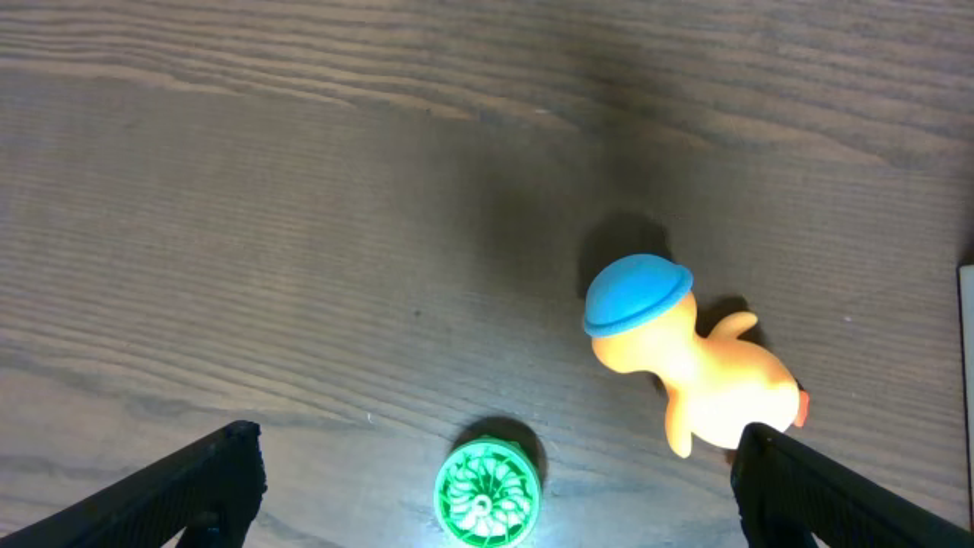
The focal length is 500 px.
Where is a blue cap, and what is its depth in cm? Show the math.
Position in the image: (641, 283)
Edge pixels: (584, 314), (681, 266)
Size in the image = sqrt((681 - 584)^2 + (314 - 266)^2) = 108 px
Physical size: about 4.7 cm
Distance = focal length * physical size / size in the image = 500 * 4.7 / 108 = 21.8 cm
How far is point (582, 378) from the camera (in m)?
0.26
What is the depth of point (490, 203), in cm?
28.0
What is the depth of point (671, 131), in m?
0.27
